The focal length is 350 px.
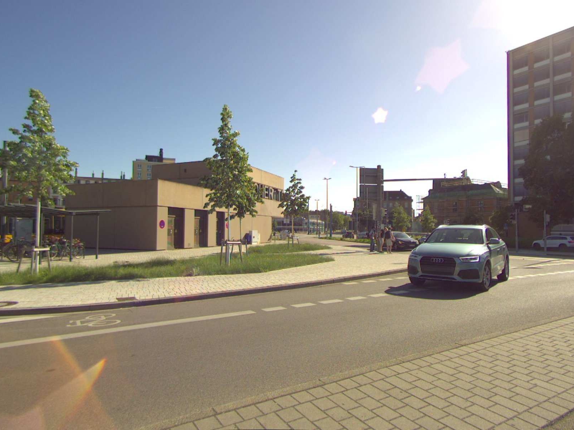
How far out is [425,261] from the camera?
30.4 feet

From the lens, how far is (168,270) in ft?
38.8

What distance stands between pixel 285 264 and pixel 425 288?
6319mm

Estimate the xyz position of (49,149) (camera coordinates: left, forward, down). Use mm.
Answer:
(7533, 10838, -1989)

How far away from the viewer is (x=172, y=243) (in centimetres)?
2498

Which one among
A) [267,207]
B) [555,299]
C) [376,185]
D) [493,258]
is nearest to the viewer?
[555,299]

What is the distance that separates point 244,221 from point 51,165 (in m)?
23.4

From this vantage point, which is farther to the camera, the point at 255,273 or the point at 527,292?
the point at 255,273

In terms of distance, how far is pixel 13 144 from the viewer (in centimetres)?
1073

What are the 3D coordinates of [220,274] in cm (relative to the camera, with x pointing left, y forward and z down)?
(205, 1074, 175)

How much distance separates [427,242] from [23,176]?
12.5 m

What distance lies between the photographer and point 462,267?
876 centimetres

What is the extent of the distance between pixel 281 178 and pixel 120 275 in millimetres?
33309

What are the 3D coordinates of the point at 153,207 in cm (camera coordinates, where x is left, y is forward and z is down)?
(882, 2283, -47)

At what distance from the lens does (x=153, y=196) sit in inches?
901

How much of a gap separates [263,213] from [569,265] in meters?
27.6

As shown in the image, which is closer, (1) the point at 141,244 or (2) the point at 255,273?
(2) the point at 255,273

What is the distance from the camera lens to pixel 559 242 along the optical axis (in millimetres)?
37683

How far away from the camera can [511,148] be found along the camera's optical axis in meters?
75.6

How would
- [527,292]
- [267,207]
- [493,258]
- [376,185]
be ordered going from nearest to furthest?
[527,292] < [493,258] < [376,185] < [267,207]

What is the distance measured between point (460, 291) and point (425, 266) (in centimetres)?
113

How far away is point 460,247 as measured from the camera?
29.3 feet

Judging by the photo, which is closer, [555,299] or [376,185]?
[555,299]
